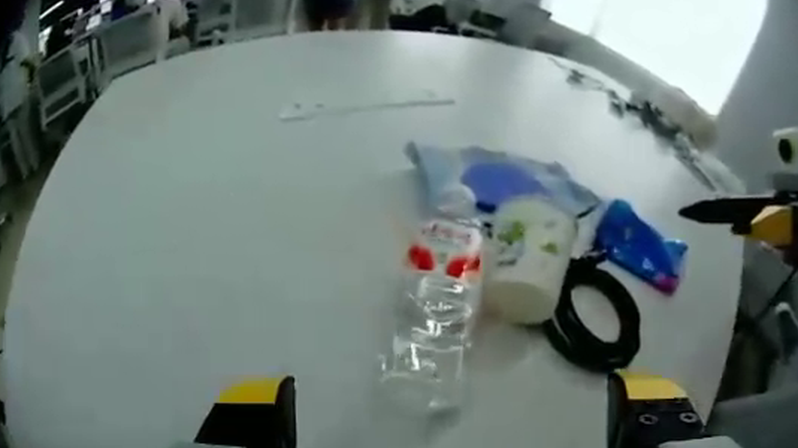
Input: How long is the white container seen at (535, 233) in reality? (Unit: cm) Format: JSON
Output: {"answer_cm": 9.9}
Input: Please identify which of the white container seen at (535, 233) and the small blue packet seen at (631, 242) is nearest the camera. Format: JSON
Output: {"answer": "white container"}
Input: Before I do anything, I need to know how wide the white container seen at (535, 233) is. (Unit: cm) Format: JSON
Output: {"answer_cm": 5.4}
